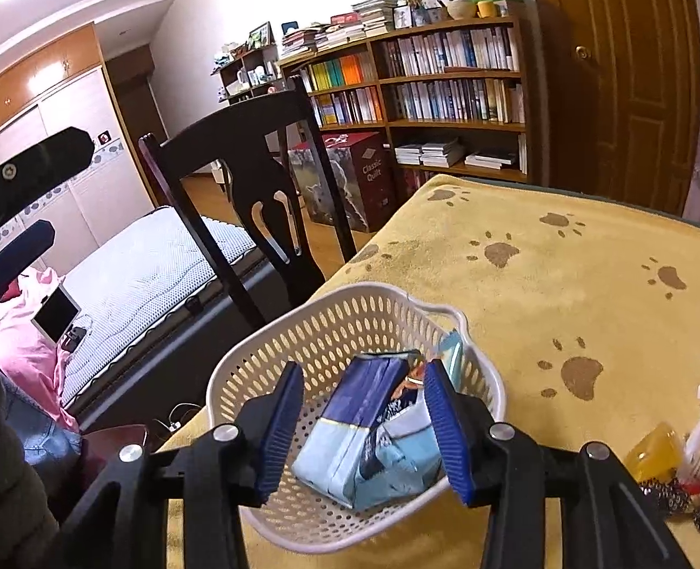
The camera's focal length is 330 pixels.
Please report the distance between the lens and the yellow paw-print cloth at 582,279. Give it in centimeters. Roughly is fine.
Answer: 29
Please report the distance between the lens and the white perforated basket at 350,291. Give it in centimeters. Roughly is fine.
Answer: 26
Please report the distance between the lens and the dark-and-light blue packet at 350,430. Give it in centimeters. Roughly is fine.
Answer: 21
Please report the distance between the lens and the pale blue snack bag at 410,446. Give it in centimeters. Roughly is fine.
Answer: 16
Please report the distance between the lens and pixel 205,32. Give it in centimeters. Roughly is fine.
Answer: 257
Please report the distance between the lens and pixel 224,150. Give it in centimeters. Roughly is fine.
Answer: 63
